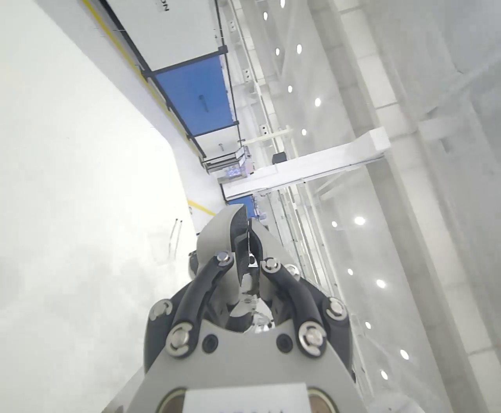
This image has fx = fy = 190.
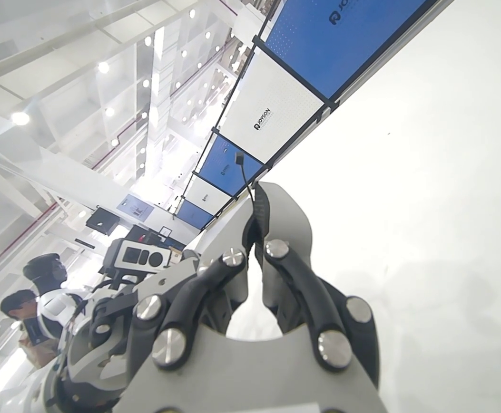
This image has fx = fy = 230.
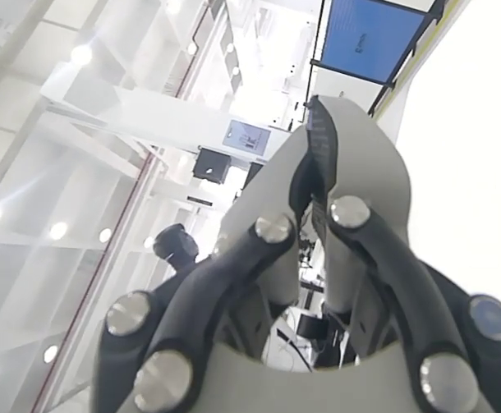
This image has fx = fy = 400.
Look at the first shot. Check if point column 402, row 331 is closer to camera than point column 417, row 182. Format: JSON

{"result": false}

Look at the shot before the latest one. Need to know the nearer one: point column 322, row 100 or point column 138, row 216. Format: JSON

{"result": "point column 322, row 100"}

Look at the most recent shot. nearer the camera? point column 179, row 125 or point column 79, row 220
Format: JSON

{"result": "point column 179, row 125"}

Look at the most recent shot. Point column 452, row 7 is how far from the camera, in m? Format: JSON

{"result_m": 2.39}

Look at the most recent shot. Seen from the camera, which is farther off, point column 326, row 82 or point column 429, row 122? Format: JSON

{"result": "point column 326, row 82"}

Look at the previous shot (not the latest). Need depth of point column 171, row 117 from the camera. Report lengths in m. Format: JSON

{"result_m": 8.02}

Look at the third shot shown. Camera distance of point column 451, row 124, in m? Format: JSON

{"result_m": 0.48}

